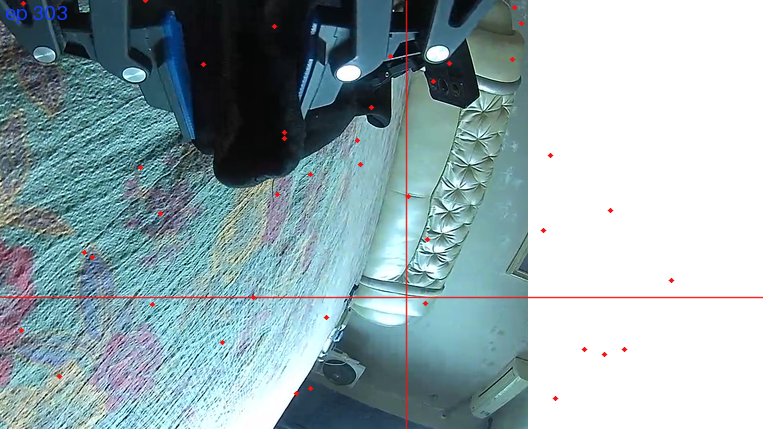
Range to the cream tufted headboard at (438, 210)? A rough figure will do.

146 centimetres

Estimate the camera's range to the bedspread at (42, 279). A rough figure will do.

9 centimetres

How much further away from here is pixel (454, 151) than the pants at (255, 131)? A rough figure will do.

116 centimetres

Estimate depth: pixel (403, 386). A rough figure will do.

253 centimetres

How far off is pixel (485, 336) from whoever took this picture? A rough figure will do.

190 centimetres

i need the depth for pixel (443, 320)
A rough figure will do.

200 centimetres

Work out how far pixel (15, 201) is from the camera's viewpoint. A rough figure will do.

7 centimetres

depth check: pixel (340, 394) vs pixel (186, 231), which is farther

pixel (340, 394)

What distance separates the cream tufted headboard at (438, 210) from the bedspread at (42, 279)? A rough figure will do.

172 centimetres

